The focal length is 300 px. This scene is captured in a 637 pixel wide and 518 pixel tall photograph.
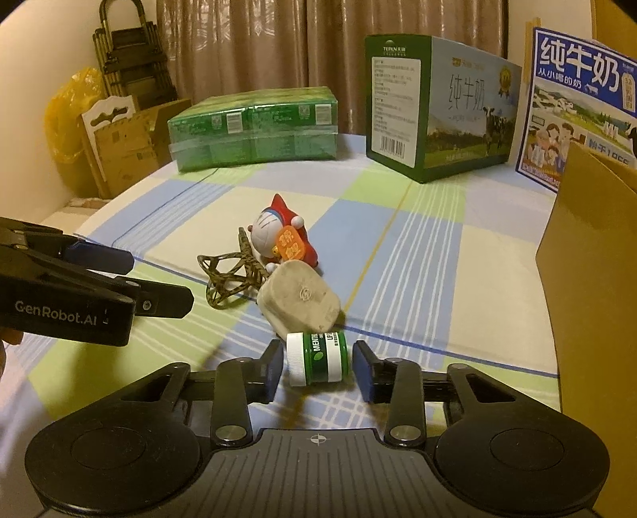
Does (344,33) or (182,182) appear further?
(344,33)

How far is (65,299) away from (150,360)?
0.395ft

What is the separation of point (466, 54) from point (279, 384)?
0.429 metres

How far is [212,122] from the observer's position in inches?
15.19

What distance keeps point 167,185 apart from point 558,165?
63.3 centimetres

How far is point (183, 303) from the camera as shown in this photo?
155 mm

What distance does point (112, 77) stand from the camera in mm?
1062

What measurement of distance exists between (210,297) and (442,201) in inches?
11.13

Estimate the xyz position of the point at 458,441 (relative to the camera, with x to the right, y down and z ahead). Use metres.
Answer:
(0.030, 0.035, 0.051)

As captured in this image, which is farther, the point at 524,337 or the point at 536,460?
the point at 524,337

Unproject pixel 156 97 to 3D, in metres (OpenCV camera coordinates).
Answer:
(-0.995, -1.093, 1.400)

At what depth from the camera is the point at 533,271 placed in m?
0.233

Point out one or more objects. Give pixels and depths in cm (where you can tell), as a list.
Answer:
- beige case [299, 297]: 18.0 cm
- Doraemon toy [279, 239]: 22.2 cm
- leopard-print hair clip [231, 275]: 23.1 cm
- white cap [296, 360]: 14.4 cm
- open cardboard box [597, 279]

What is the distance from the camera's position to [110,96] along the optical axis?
988 mm

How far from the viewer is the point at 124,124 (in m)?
0.865

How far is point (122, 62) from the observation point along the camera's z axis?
1.089 m

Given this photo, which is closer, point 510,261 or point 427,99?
point 510,261

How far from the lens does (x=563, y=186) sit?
0.186 metres
